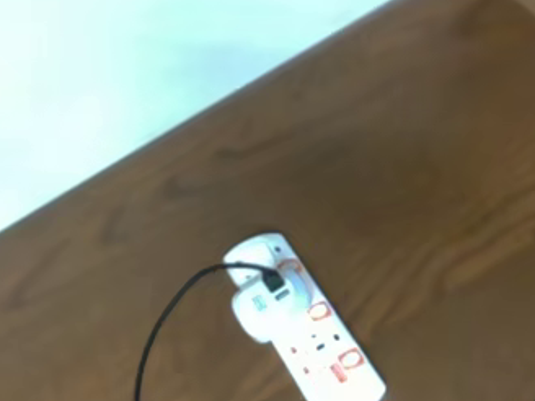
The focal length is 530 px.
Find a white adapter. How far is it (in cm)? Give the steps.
Position in the image: (289, 317)
Opposite edges: (277, 350), (334, 310)
Size in the image = sqrt((334 - 277)^2 + (350 - 310)^2) = 70 px
True size: about 6.6 cm
Depth = focal length * true size / size in the image = 530 * 6.6 / 70 = 50.0 cm
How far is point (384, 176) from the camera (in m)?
0.565
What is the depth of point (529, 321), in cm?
47.0
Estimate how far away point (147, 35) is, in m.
0.554
